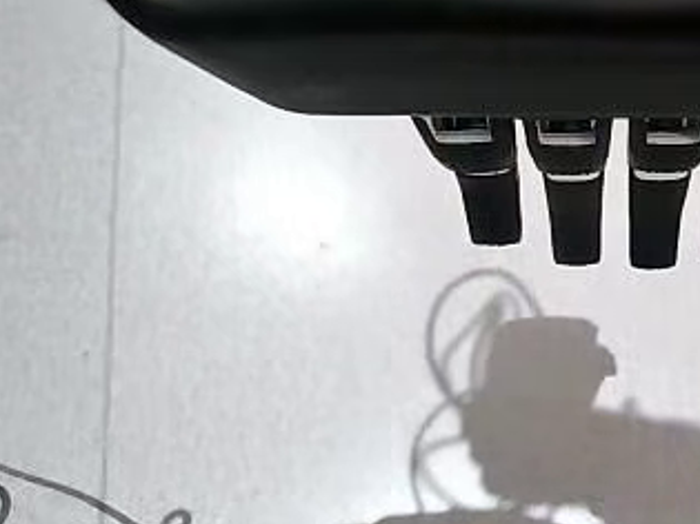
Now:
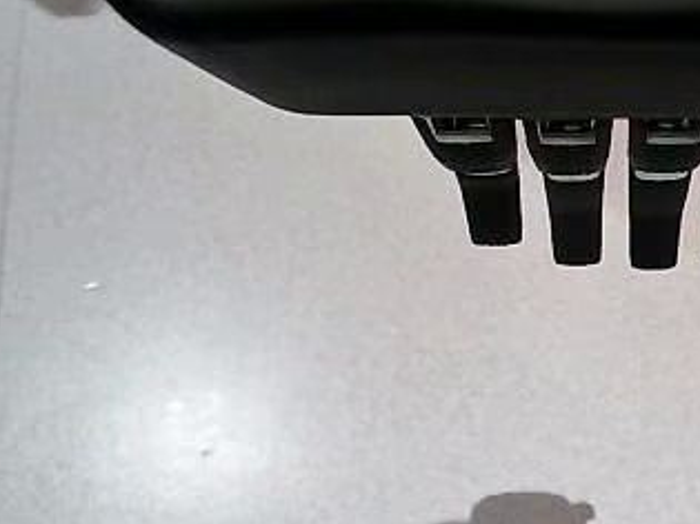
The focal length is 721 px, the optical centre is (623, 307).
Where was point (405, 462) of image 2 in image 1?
[516, 290]
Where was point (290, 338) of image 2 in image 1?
[410, 136]
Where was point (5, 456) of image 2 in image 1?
[131, 214]
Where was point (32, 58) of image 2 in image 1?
out of view
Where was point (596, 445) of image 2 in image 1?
out of view
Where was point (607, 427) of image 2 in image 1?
out of view
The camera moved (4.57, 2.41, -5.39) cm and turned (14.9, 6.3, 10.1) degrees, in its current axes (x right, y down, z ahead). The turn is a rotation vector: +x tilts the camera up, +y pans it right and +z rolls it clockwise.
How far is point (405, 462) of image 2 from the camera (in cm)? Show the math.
Match in image 1: (516, 290)
Lens distortion: small
With the camera's turn undone = (516, 290) rotated by (-14.9, -6.3, -10.1) degrees = (444, 510)
Shift in y = 510 − 462 = 48 px
Pixels from centre = 510 − 307 = 203 px
Depth = (focal length × move down − pixels from centre × move ahead) / shift = (721 × 2.41 − 203 × (-5.39)) / 48 = (1737.61 − (-1094.17)) / 48 = 2831.78 / 48 = 59.0 cm
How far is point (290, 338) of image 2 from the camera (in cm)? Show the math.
Match in image 1: (410, 136)
Lens distortion: small
With the camera's turn undone = (410, 136) rotated by (-14.9, -6.3, -10.1) degrees = (315, 370)
Shift in y = 370 − 338 = 32 px
Pixels from centre = 370 − 307 = 63 px
Depth = (focal length × move down − pixels from centre × move ahead) / shift = (721 × 2.41 − 63 × (-5.39)) / 32 = (1737.61 − (-339.57)) / 32 = 2077.18 / 32 = 64.9 cm
